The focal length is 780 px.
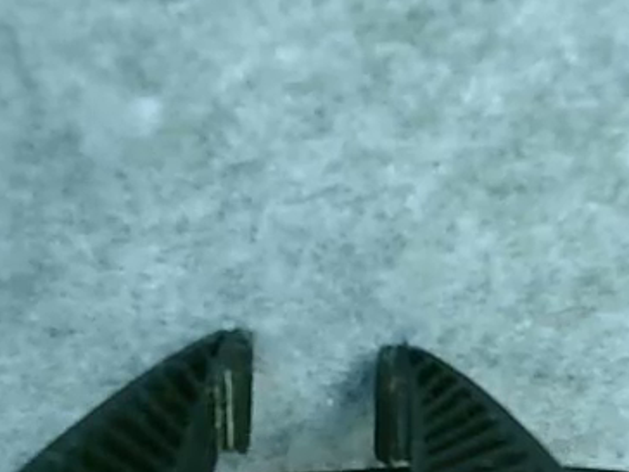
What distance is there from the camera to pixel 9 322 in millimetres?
112

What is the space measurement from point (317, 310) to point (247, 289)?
0.035 feet

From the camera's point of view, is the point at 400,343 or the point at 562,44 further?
the point at 400,343

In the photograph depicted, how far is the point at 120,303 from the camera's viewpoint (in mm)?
112

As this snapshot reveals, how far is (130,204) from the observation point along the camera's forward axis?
103 mm

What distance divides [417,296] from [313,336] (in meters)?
0.02

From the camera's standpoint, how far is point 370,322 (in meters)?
0.12

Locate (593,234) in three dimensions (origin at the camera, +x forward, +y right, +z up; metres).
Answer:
(0.109, 0.039, 0.000)

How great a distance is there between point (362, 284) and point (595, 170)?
1.39 inches

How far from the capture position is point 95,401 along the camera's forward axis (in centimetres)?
12.2

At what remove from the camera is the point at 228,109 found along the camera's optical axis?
0.10m

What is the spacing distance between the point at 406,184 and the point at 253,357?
3.6cm

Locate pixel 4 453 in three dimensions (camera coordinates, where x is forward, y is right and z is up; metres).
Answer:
(0.128, -0.050, -0.035)

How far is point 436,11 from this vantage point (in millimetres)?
91

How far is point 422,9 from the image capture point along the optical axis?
91 millimetres

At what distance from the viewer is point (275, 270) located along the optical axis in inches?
4.34

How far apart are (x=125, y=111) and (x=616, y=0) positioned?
6.0cm

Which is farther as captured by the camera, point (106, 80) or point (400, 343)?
point (400, 343)

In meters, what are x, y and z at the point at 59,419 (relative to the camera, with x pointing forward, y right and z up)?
(0.124, -0.040, -0.029)

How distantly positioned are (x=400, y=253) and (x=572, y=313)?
0.095 ft
